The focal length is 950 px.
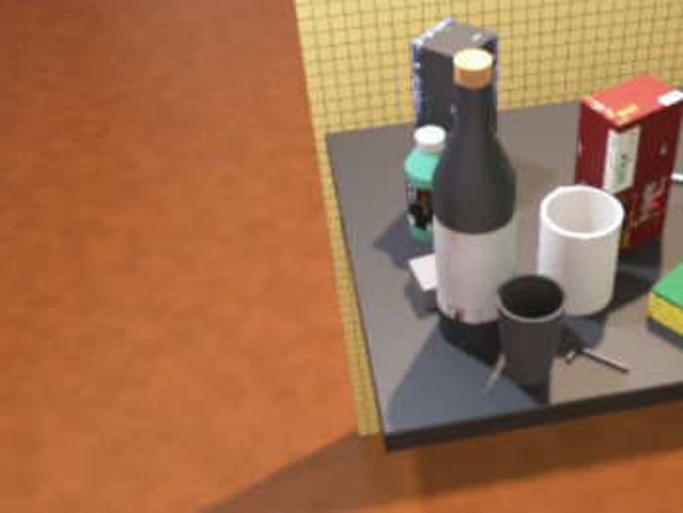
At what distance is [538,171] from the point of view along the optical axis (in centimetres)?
115.1

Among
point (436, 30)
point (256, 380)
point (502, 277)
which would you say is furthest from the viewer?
point (256, 380)

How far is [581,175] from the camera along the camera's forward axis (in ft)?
3.245

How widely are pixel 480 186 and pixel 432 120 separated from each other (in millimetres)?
261

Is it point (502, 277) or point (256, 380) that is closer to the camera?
point (502, 277)

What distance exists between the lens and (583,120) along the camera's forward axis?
950mm

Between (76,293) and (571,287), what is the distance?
166.4 centimetres

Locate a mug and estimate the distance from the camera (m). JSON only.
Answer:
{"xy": [581, 254], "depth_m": 0.905}

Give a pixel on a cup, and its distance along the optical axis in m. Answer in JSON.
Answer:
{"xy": [531, 335], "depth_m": 0.838}

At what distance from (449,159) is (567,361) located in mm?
243

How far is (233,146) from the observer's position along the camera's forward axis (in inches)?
109.45

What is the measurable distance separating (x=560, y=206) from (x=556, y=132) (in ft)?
0.920

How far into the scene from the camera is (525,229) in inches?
42.14

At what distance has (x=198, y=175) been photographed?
2.686 metres

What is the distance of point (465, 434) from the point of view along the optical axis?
2.898 feet

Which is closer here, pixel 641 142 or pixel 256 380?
pixel 641 142

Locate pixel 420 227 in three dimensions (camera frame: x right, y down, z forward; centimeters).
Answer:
(8.9, -3.3, 106.3)

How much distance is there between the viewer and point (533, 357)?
86.0 centimetres

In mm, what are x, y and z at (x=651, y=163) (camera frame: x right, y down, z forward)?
(319, -97, 959)

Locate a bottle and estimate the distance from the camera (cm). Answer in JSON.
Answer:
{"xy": [473, 213], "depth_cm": 82.3}
